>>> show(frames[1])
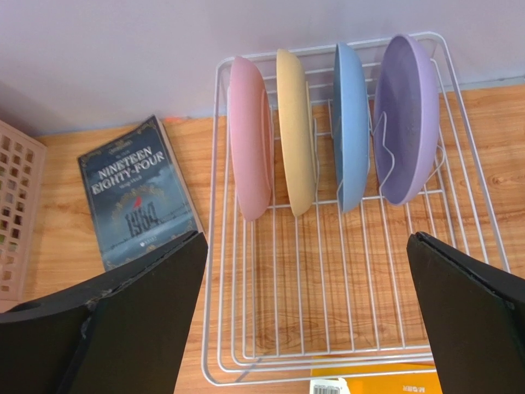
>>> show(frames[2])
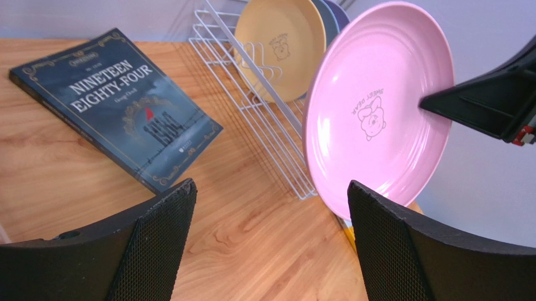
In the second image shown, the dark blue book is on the left.
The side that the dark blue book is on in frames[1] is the left.
